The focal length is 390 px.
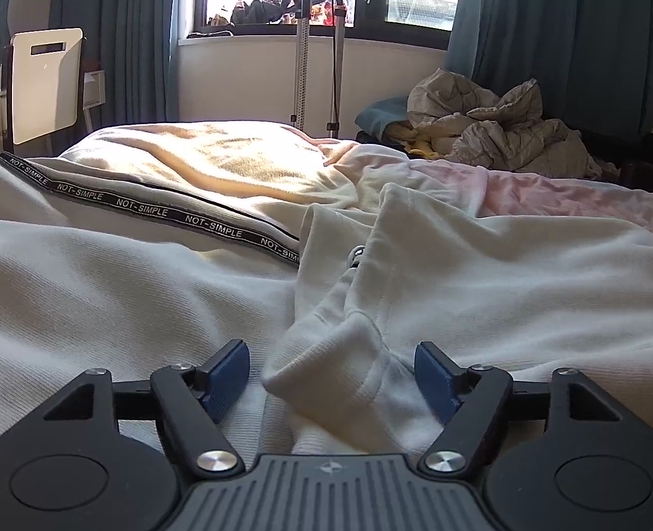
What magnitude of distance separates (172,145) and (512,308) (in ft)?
1.24

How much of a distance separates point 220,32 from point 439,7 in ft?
3.27

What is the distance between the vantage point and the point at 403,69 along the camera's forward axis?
1455 mm

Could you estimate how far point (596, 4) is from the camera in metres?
1.14

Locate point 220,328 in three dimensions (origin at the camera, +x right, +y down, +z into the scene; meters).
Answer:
(-0.045, 0.027, 0.159)

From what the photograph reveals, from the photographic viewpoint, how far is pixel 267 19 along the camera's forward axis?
156.2cm

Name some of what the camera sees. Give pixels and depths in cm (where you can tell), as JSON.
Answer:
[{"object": "white chair", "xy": [45, 80], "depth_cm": 83.7}, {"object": "metal stand", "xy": [304, 39], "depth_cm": 115.6}, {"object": "ribbed leg cuff", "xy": [336, 371]}, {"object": "rumpled grey quilt", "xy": [502, 127], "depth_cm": 112.6}, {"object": "beige blanket", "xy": [232, 158], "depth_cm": 38.0}]

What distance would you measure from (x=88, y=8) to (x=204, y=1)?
560 millimetres

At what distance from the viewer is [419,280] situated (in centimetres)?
20.1

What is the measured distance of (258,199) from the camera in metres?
0.33

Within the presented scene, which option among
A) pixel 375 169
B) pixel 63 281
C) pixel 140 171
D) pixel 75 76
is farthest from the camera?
pixel 75 76

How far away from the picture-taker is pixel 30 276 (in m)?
0.14

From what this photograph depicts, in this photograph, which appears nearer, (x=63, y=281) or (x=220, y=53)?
(x=63, y=281)

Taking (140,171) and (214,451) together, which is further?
(140,171)

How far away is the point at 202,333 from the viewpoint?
154mm

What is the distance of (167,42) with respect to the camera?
51.64 inches

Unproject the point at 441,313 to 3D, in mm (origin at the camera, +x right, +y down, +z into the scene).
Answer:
(57, 23, 185)

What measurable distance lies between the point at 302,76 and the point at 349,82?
1.129 ft
